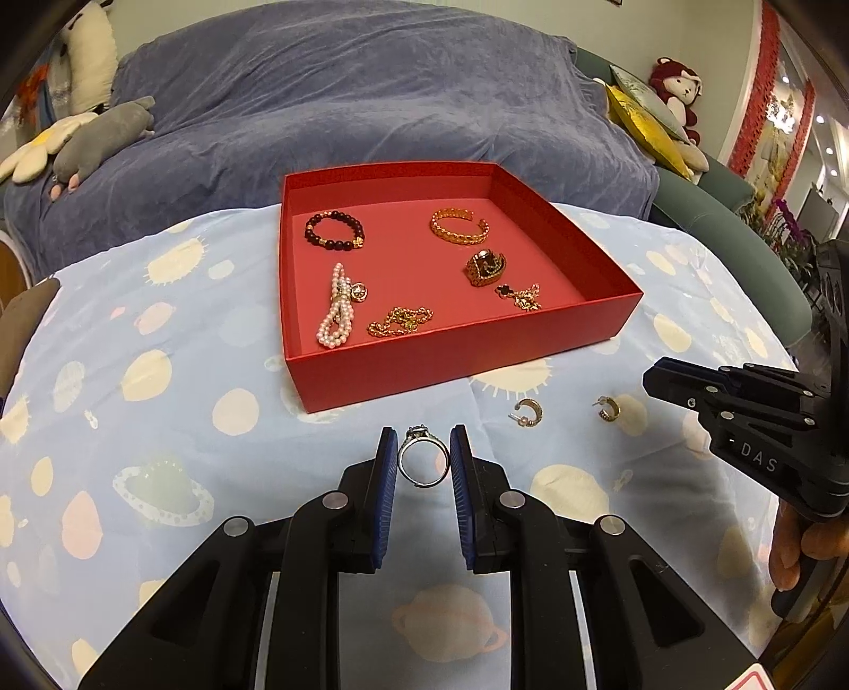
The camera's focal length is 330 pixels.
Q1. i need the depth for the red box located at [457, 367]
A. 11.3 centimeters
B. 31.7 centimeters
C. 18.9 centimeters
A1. C

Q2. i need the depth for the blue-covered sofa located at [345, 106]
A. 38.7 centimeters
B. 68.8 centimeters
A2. B

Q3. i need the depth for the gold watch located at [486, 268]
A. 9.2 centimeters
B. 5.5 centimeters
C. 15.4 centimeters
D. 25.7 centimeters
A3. D

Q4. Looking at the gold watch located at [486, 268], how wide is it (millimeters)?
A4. 27 millimeters

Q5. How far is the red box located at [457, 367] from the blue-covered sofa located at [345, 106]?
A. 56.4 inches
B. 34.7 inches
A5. B

